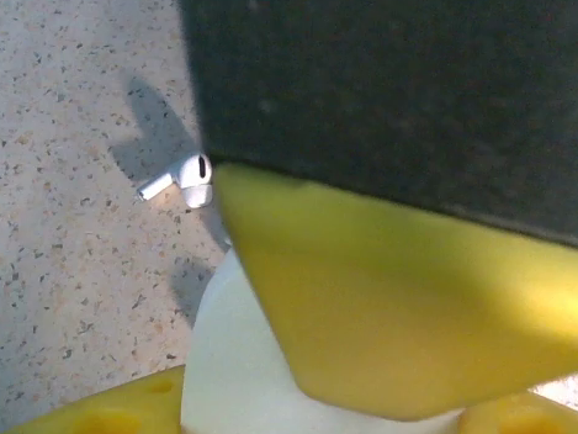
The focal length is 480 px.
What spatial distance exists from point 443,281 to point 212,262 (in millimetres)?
173

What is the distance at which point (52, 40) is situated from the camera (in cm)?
23.3

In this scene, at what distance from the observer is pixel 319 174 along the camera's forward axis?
31 mm

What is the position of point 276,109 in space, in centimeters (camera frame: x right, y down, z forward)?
(-0.1, -0.7, 3.1)

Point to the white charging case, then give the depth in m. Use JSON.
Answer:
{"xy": [284, 428], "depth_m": 0.063}

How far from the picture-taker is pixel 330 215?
0.031m

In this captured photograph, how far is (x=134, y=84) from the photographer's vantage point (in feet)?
0.732

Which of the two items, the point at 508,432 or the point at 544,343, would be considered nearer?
the point at 544,343

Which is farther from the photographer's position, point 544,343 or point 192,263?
point 192,263

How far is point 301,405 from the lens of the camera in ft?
0.205

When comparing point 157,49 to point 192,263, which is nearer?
point 192,263

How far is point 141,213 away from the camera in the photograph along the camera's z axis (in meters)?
0.207

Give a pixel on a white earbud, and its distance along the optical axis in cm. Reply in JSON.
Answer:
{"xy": [189, 179], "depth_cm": 19.6}

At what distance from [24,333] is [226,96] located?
0.671 feet

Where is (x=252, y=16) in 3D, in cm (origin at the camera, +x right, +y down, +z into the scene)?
(-0.2, -1.3, 3.1)

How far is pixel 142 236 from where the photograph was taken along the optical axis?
20.5 centimetres

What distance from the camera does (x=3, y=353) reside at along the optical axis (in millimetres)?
197

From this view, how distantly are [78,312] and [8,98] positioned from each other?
0.108m
